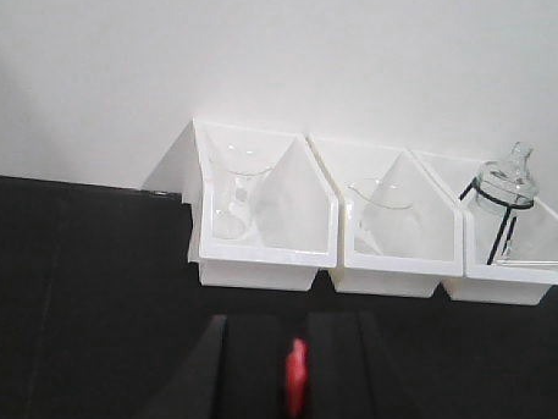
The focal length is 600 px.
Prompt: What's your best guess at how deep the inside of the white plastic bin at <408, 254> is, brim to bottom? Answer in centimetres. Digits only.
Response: 10.0

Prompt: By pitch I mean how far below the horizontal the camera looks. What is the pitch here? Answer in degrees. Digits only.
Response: 29

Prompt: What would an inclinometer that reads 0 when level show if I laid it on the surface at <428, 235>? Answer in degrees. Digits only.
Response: 72

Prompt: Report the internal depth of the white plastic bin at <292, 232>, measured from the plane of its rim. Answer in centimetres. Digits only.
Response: 10.8

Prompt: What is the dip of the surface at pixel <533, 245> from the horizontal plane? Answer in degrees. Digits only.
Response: 81

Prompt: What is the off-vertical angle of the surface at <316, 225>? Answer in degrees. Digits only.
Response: 10

